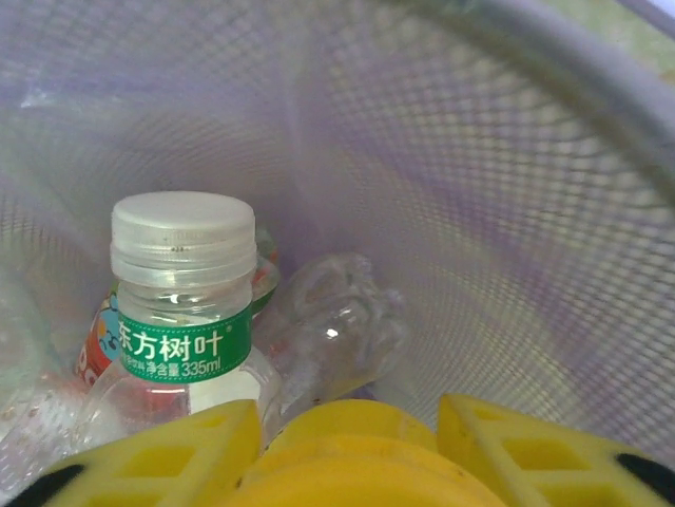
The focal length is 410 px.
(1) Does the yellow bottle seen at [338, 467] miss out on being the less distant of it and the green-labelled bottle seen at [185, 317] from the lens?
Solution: No
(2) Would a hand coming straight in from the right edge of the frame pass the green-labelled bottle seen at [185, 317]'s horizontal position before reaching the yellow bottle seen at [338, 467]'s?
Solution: No
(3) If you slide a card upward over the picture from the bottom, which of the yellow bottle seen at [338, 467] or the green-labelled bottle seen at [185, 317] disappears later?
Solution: The green-labelled bottle
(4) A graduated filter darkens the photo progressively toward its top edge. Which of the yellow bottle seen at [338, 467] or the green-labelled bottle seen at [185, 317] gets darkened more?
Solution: The green-labelled bottle
